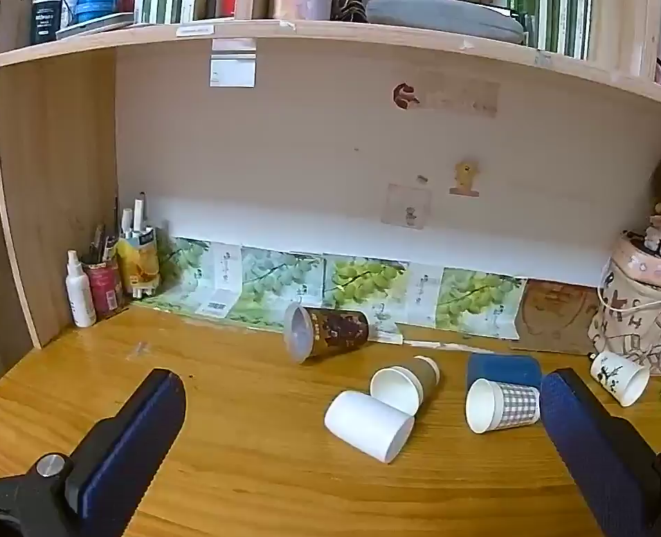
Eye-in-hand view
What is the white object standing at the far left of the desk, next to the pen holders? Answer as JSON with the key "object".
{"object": "small white bottle"}
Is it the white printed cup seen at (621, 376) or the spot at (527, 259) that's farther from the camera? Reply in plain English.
Between the white printed cup seen at (621, 376) and the spot at (527, 259), the one lying at greater depth is the spot at (527, 259).
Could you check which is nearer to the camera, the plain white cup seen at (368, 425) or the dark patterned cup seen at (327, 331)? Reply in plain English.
Depth-wise, of the plain white cup seen at (368, 425) and the dark patterned cup seen at (327, 331), the nearer is the plain white cup.
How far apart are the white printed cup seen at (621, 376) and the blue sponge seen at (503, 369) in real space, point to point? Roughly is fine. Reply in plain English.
The direct distance between the white printed cup seen at (621, 376) and the blue sponge seen at (503, 369) works out to 8 inches.
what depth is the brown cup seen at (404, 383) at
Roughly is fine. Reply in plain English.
The brown cup seen at (404, 383) appears at a camera distance of 20 inches.
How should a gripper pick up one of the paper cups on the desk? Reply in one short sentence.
Squeeze it gently around its sides so the thin wall doesn't crumple.
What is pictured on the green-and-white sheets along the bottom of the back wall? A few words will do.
bunches of green grapes
